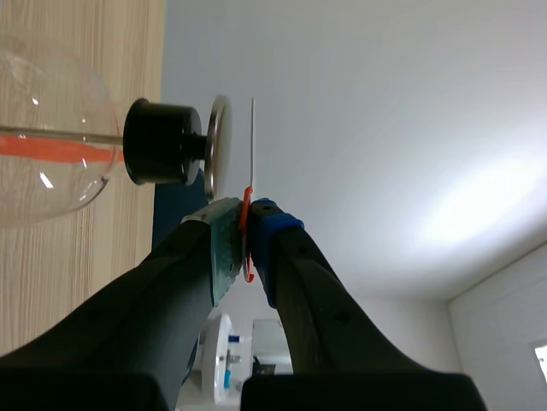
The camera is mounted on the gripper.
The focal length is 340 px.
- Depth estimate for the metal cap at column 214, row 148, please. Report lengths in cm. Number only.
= 14.5
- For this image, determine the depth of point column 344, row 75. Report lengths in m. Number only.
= 1.158
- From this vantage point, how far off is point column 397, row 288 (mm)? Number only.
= 2677
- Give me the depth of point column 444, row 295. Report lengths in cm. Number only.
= 275.2
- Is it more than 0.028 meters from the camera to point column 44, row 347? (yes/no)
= Yes.
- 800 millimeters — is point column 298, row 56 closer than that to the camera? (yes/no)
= No.
